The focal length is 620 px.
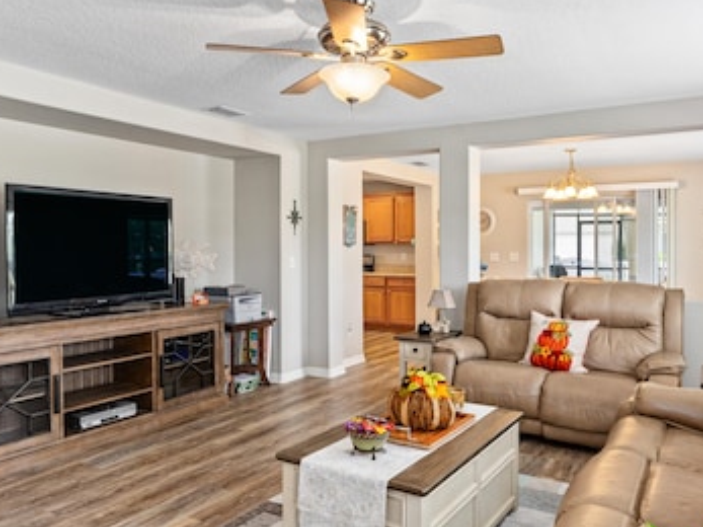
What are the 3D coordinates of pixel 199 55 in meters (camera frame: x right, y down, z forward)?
(-0.86, -1.17, 3.44)

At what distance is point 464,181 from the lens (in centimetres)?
534

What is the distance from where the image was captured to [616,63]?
3694mm

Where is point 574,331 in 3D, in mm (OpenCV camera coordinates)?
(1560, 478, 4435)

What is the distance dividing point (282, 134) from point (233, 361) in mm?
2140

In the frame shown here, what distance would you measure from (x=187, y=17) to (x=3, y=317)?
7.97 feet

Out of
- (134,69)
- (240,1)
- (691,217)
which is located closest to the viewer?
(240,1)

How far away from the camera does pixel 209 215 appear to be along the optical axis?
230 inches

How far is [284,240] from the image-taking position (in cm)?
590

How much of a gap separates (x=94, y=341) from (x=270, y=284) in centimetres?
198

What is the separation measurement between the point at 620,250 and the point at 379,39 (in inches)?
284

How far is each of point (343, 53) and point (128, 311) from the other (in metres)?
2.66

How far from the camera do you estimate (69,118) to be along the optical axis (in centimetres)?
410

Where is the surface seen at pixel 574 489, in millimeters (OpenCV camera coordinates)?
(830, 846, 2359)

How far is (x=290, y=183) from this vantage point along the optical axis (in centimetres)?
594

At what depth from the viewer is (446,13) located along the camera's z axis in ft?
9.46

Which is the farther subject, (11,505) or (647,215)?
(647,215)

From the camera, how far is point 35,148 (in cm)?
432

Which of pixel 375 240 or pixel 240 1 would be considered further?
pixel 375 240

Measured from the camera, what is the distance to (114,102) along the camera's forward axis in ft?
13.7

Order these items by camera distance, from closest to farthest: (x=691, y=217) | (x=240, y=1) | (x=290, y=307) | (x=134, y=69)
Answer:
1. (x=240, y=1)
2. (x=134, y=69)
3. (x=290, y=307)
4. (x=691, y=217)

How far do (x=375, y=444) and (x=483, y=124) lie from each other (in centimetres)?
357

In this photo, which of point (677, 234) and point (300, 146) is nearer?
point (300, 146)
